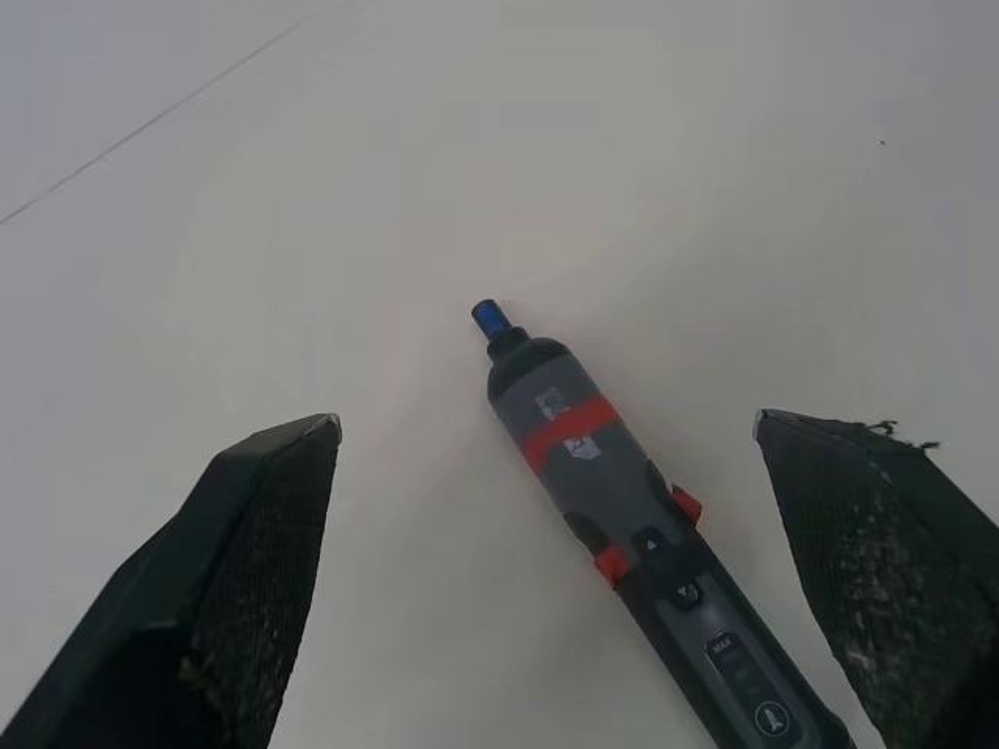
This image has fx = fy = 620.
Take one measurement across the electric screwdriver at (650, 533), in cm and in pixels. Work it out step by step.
Real size ~ 3.5 cm
Edge pixels: (599, 568), (696, 503)
Size in the image = sqrt((696 - 599)**2 + (568 - 503)**2) = 117 px
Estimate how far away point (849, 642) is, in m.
0.08
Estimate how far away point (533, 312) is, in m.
0.24
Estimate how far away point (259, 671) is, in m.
0.07
